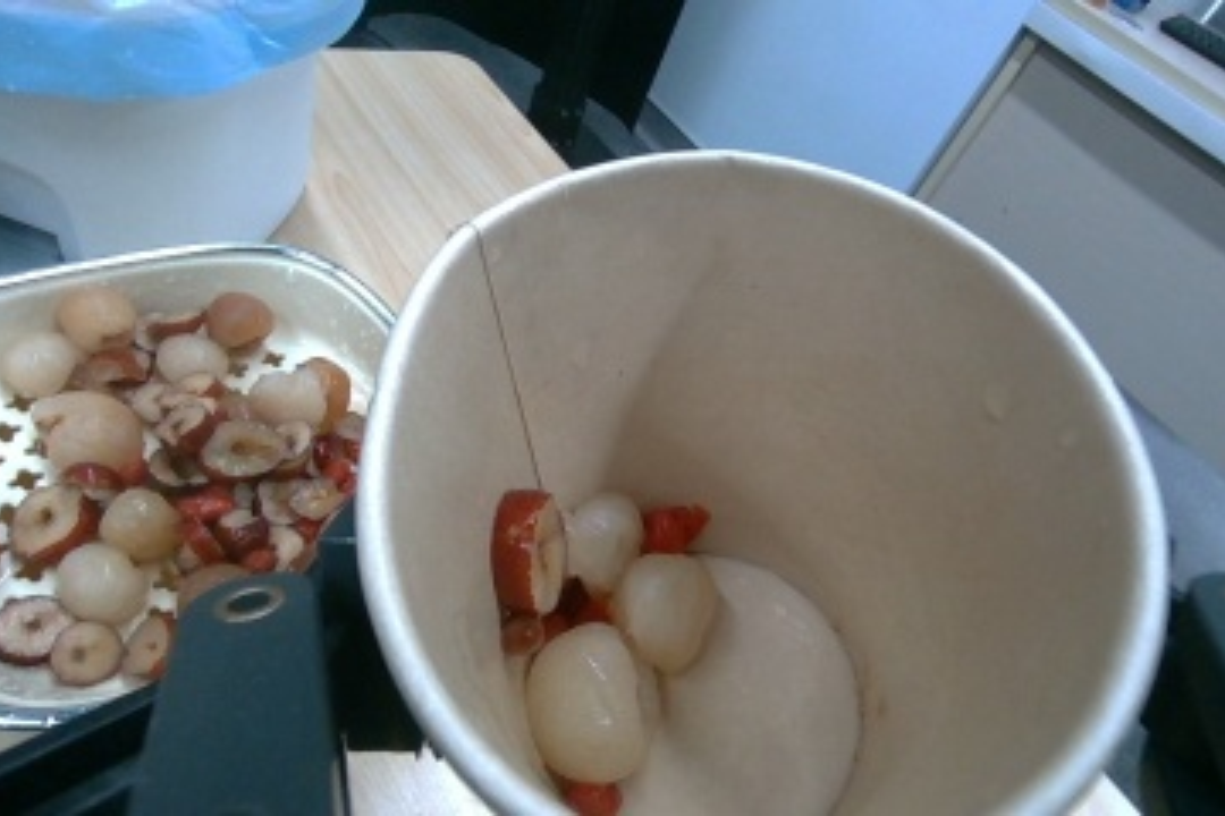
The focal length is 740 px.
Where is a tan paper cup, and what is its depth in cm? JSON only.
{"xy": [777, 460], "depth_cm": 14.3}
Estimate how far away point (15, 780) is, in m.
0.061
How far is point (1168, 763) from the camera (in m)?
0.066
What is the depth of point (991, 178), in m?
1.358
